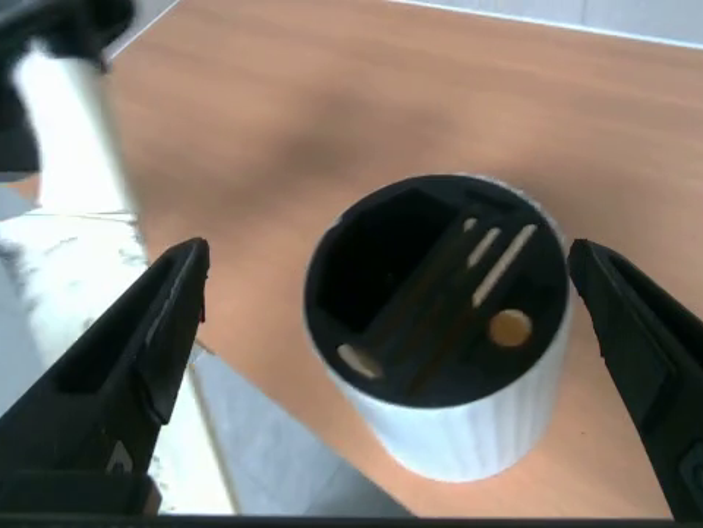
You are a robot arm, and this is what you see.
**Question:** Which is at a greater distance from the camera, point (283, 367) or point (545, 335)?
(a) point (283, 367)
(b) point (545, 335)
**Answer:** a

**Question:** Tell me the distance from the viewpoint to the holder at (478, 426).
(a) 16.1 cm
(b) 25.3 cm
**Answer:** b

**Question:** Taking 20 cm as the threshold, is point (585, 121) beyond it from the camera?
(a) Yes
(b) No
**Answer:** a

